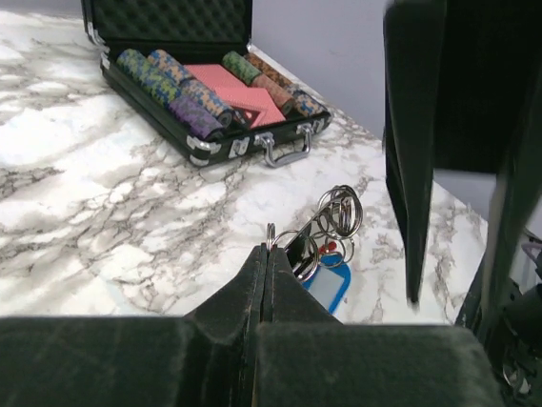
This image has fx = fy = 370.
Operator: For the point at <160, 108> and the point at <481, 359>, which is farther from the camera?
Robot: the point at <160, 108>
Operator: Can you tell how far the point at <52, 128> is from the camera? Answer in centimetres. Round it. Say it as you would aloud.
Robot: forty centimetres
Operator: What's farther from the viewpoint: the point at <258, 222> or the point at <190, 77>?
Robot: the point at <190, 77>
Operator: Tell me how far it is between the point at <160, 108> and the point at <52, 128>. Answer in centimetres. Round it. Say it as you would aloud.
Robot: eleven centimetres
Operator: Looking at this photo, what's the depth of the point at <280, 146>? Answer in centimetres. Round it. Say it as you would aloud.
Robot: fifty-four centimetres
